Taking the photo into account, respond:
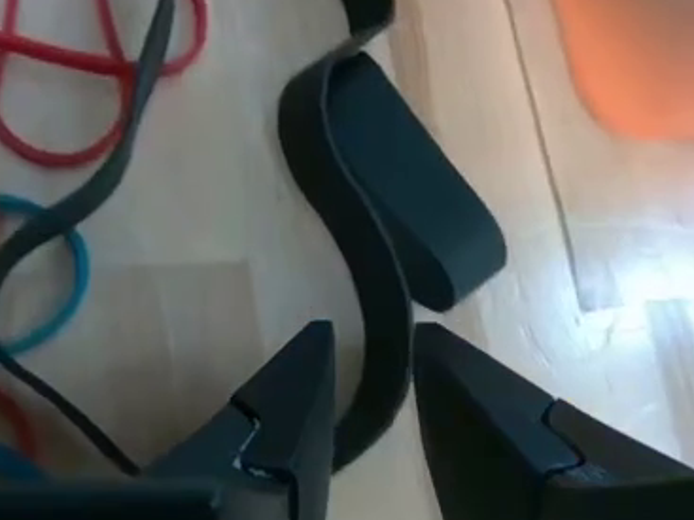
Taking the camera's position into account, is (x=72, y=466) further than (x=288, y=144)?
No

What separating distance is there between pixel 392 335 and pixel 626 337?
7.7cm

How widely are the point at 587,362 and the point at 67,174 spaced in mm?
128

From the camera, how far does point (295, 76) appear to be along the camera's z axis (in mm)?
131

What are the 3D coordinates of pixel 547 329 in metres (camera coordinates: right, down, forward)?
(0.049, 0.017, 0.154)

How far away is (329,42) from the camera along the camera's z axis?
145 mm

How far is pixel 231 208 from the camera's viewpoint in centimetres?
12.3

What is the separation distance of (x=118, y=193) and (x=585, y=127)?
13.2 cm

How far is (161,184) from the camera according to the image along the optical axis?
0.386 ft

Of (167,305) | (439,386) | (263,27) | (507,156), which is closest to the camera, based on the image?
(439,386)

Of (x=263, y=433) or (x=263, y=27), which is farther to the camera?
(x=263, y=27)

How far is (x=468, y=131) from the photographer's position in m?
0.158

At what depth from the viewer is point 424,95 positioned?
0.507 feet

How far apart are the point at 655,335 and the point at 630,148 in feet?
0.186

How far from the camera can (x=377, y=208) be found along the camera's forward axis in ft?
0.402

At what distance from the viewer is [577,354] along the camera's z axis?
156mm

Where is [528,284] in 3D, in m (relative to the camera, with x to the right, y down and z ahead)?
(0.045, 0.006, 0.155)

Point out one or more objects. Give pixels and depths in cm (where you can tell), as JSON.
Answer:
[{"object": "bin", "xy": [693, 6], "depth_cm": 14.6}, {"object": "wide black band", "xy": [396, 224]}]
